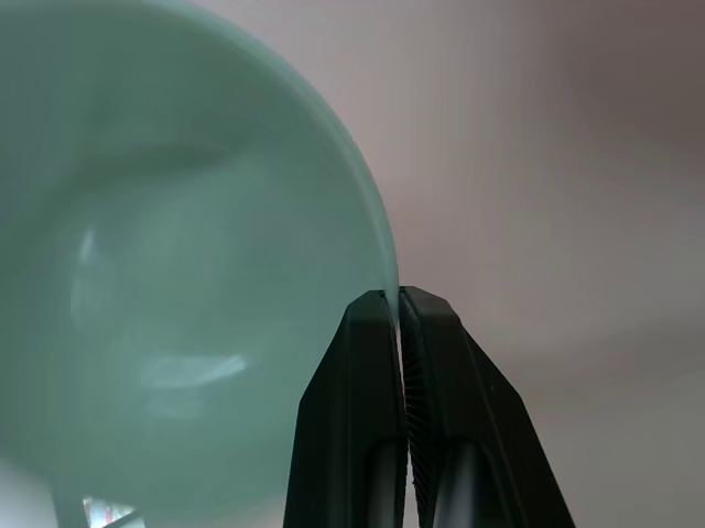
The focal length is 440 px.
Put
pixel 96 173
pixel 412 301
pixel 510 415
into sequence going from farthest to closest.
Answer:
1. pixel 96 173
2. pixel 412 301
3. pixel 510 415

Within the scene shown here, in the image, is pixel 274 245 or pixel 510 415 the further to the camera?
pixel 274 245

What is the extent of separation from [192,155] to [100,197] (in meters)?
0.03

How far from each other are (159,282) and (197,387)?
3.4cm

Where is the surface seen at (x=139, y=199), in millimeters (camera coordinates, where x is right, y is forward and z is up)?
(-59, 120, 18)

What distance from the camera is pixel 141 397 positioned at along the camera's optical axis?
0.425ft

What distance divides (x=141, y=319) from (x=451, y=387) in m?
0.10

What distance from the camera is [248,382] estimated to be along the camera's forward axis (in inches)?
5.04

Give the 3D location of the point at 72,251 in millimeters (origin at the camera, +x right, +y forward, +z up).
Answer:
(-80, 122, 4)

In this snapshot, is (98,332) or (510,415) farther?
(98,332)

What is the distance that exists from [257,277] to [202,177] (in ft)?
0.10

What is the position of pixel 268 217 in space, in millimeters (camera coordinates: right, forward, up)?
(-23, 118, 13)

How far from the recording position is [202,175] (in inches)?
4.57

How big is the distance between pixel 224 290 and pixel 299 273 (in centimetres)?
2.4

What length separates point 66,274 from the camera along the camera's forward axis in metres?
0.12

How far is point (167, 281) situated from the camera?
0.411 ft

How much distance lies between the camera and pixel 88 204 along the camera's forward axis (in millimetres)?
119

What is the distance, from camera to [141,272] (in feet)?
0.41

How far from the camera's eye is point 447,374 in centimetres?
6.6

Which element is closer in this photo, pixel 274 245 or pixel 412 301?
pixel 412 301

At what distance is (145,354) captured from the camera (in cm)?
12.9

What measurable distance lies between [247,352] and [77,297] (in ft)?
0.17

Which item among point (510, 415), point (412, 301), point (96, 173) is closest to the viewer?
point (510, 415)
